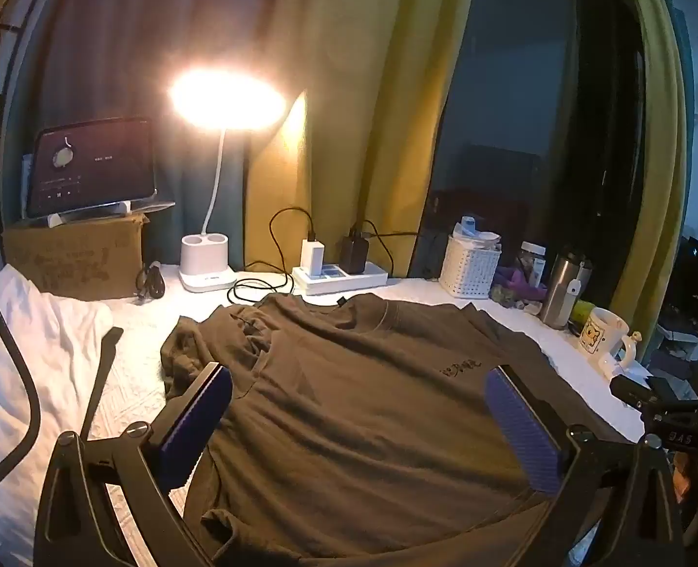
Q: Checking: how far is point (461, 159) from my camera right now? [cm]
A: 66.9 cm
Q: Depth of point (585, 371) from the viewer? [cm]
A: 38.7 cm
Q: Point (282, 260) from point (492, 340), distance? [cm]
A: 41.2 cm
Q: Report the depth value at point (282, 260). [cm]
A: 58.4 cm
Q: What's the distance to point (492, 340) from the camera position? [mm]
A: 433 mm
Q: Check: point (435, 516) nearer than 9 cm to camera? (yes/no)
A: No
